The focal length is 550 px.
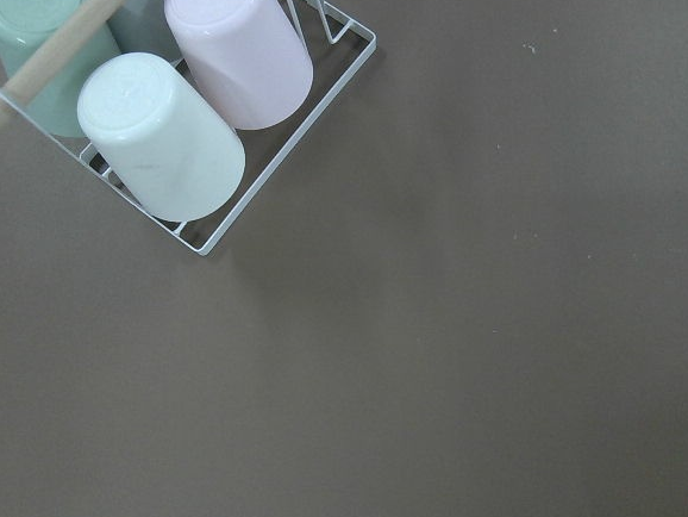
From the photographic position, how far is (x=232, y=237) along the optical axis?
1.409 ft

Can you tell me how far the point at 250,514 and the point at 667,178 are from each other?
1.292 ft

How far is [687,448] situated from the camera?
38.0cm

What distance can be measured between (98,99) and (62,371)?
22.6cm

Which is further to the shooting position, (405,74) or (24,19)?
(405,74)

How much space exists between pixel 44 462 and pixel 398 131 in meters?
0.362

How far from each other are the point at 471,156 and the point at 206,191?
213 millimetres

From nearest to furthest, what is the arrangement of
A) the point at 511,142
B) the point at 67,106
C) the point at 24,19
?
1. the point at 24,19
2. the point at 67,106
3. the point at 511,142

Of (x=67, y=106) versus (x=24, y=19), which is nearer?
(x=24, y=19)

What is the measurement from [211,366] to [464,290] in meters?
0.196

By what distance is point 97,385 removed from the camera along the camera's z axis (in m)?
0.410

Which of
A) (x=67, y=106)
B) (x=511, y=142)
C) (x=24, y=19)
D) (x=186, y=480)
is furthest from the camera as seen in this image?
(x=511, y=142)

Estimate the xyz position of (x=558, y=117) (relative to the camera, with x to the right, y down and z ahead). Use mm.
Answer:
(170, -112, 437)

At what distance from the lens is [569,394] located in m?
0.392

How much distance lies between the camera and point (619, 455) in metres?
0.382

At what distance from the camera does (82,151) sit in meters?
0.450

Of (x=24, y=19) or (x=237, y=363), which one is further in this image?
(x=237, y=363)

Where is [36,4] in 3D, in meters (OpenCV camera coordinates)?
(-0.170, -0.140, 0.301)

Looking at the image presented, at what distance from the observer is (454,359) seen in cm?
40.1

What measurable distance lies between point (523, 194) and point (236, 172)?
219 mm

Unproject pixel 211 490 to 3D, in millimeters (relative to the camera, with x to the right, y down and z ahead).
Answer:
(-93, 163, 390)

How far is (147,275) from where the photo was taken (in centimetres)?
42.6

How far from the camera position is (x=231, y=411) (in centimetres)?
40.1
